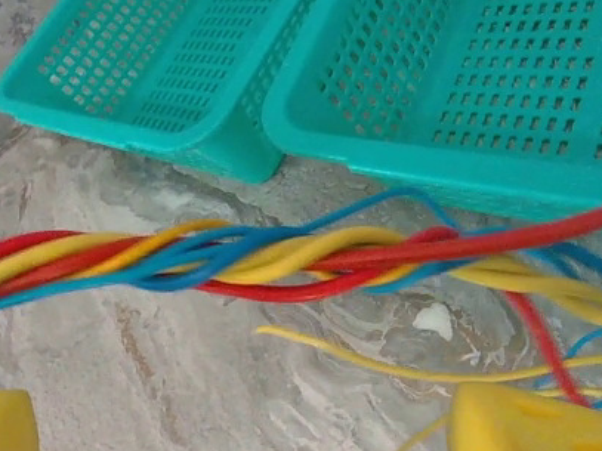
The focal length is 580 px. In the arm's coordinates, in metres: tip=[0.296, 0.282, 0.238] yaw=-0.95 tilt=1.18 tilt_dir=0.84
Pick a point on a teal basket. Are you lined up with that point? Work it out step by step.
Teal basket: at (497, 53)
Going straight down, the gripper lands: below the image
Gap right in the image ≈ 0.084 m
Gap up in the image ≈ 0.273 m
Image right, in the arm's axes = (cos(yaw), sin(yaw)) = (cos(-0.95), sin(-0.95)) = (0.582, -0.813)
Image up, in the arm's axes = (-sin(yaw), cos(yaw)) = (0.813, 0.582)
Move = gap right · image right + gap up · image up = 0.084 · (0.582, -0.813) + 0.273 · (0.813, 0.582) = (0.271, 0.091) m
New position = tip + move = (0.296, 0.282) + (0.271, 0.091) = (0.567, 0.373) m
Distance to move = √(0.271² + 0.091²) = 0.286 m
Lined up (within 0.02 m)? 0.286 ≥ 0.02, so no
